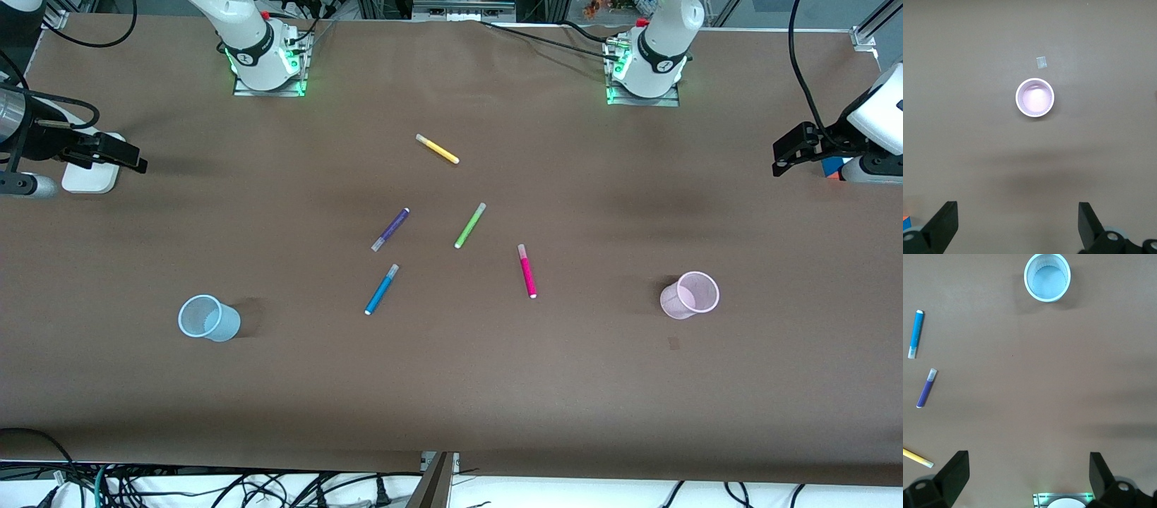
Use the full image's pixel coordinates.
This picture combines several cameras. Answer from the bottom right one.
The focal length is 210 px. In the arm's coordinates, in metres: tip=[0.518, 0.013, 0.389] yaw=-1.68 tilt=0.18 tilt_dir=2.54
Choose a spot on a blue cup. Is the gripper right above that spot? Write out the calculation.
Blue cup: pixel (1047, 278)
Going straight down, the gripper lands at: (1051, 364)
Error right in the picture ≈ -0.011 m
Error up in the picture ≈ 0.207 m
Picture right, in the arm's axes = (cos(yaw), sin(yaw)) = (cos(-1.68), sin(-1.68)) = (-0.109, -0.994)
Picture up, in the arm's axes = (-sin(yaw), cos(yaw)) = (0.994, -0.109)
Move = error right · picture right + error up · picture up = -0.011 · (-0.109, -0.994) + 0.207 · (0.994, -0.109) = (0.207, -0.012) m
Goal = tip + move = (0.518, 0.013) + (0.207, -0.012) = (0.725, 0.001) m
Distance to move = √(0.207² + (-0.012)²) = 0.207 m
Lined up (within 0.02 m)? 0.207 ≥ 0.02, so no
